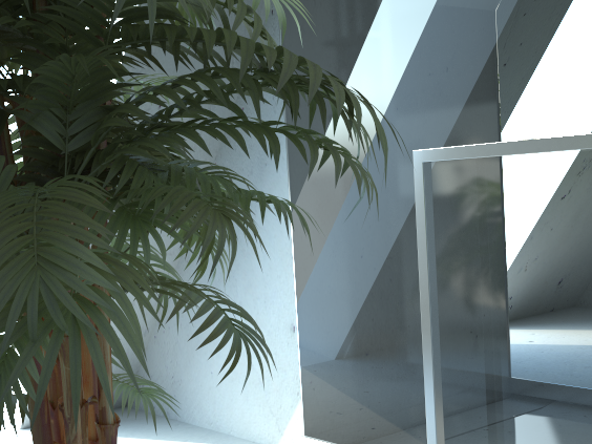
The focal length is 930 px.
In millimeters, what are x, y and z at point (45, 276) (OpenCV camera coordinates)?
(-229, 50, 836)

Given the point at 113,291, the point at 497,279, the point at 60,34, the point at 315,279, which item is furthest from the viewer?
the point at 315,279

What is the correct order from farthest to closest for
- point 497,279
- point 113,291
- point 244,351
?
point 244,351, point 497,279, point 113,291

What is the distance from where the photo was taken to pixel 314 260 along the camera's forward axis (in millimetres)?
2649

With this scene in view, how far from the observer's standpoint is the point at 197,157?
9.57 feet

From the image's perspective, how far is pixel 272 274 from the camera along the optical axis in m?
2.79

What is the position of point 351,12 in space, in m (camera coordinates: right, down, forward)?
(0.14, -0.55, 2.47)

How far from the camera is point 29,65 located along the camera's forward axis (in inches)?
46.9

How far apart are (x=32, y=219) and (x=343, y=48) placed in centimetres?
148

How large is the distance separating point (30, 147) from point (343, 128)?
1320 millimetres

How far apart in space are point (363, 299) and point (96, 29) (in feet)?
4.78

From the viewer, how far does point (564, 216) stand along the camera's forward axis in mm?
2046

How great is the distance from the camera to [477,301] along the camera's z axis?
2.23m

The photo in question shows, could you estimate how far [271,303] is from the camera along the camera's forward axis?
9.20 feet

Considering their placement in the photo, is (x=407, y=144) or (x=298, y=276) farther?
(x=298, y=276)

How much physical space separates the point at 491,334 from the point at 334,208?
0.59 metres

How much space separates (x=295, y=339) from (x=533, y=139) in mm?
1062

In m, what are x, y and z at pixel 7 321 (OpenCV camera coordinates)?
(-0.26, 0.09, 0.81)

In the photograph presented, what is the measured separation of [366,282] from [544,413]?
594 millimetres

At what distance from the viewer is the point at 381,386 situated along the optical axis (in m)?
2.49

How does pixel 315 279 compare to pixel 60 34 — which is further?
pixel 315 279

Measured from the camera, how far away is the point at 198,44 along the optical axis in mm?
1211

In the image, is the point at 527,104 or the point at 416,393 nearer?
the point at 527,104
